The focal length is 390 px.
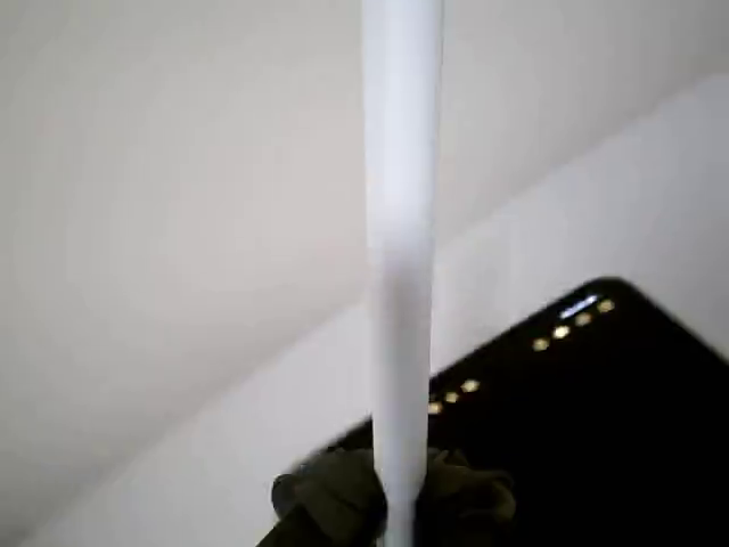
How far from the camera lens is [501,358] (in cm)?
18.6

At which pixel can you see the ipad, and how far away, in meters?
[616, 410], 0.142 meters

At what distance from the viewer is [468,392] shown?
7.31 inches

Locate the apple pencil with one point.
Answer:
(401, 228)

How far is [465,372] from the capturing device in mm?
194
